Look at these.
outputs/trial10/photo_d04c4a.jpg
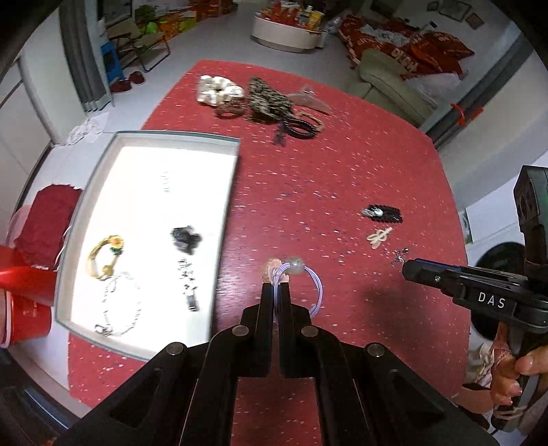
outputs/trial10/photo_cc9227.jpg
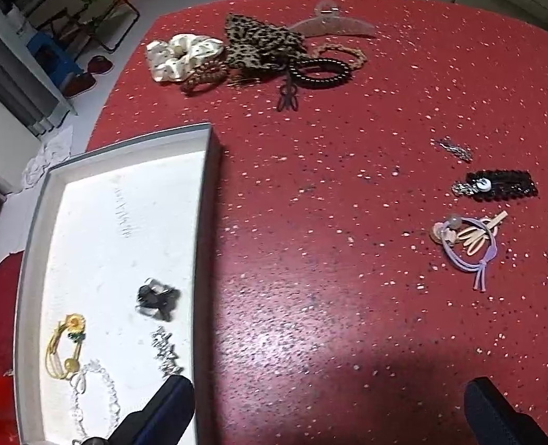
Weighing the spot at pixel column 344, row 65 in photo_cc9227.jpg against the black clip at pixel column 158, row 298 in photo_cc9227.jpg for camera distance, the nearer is the black clip at pixel column 158, row 298 in photo_cc9227.jpg.
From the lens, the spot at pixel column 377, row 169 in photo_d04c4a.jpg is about 374 mm away.
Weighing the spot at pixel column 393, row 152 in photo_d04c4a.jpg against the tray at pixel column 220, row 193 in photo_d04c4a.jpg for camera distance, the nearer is the tray at pixel column 220, row 193 in photo_d04c4a.jpg.
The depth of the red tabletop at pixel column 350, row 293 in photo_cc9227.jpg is 228 mm.
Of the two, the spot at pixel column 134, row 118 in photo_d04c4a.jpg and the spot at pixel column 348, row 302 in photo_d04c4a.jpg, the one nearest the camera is the spot at pixel column 348, row 302 in photo_d04c4a.jpg.
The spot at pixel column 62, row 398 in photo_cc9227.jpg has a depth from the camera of 226 mm.
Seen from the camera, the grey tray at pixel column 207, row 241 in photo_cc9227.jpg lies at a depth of 249 mm.
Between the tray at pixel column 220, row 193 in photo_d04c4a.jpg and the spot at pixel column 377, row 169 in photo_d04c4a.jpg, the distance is 305 mm.
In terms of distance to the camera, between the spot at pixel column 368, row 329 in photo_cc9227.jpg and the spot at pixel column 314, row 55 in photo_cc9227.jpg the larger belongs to the spot at pixel column 314, row 55 in photo_cc9227.jpg.
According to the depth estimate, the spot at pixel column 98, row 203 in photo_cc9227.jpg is 302 mm from the camera.
